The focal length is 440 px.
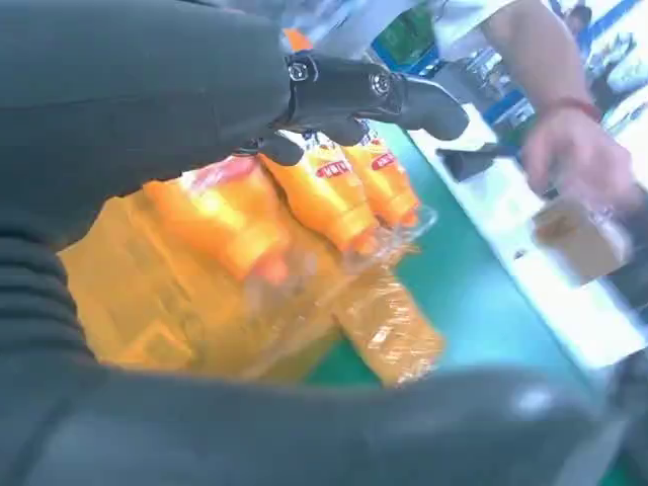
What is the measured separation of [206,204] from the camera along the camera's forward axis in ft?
1.179

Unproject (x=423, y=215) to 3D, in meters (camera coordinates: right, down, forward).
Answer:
(0.123, -0.034, 0.525)

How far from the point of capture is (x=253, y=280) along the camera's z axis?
0.374 m

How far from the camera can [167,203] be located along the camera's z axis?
1.159 ft

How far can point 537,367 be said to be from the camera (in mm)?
631

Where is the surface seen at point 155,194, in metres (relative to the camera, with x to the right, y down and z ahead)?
(-0.131, -0.038, 0.355)

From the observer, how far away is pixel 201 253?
0.358 meters

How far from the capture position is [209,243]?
0.359 meters

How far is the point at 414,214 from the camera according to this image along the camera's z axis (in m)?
0.515

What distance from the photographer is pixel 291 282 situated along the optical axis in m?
0.402

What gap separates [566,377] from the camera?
26.44 inches
